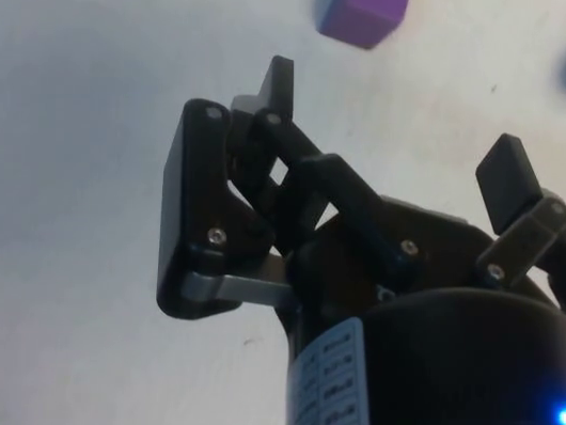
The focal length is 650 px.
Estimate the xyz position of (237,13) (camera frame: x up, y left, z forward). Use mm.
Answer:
(98, 22, 320)

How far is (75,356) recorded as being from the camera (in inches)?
18.89

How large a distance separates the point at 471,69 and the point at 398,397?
267 millimetres

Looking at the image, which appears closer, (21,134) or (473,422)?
(473,422)

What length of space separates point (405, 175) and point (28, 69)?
213 mm

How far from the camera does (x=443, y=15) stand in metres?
0.319

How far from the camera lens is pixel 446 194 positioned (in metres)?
0.387

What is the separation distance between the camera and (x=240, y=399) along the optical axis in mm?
510

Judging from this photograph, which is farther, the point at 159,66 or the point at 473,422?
the point at 159,66

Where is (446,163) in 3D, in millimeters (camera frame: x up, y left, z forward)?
(28, -95, 374)

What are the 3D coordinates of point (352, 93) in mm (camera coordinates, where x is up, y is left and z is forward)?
(64, -37, 346)

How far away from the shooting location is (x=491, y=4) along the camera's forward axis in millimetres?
316

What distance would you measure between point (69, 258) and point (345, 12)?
9.44 inches

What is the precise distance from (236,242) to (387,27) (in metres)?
0.188

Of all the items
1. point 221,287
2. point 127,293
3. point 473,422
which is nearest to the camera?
point 473,422

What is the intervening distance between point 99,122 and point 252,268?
239 mm

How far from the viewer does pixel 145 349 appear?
0.475 meters

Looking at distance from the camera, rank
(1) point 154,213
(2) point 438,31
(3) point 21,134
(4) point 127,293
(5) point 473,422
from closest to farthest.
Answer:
(5) point 473,422 → (2) point 438,31 → (3) point 21,134 → (1) point 154,213 → (4) point 127,293

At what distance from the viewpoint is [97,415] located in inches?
20.55

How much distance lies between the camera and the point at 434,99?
1.143ft

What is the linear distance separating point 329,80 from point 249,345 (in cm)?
21.6

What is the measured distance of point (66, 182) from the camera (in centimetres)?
38.4
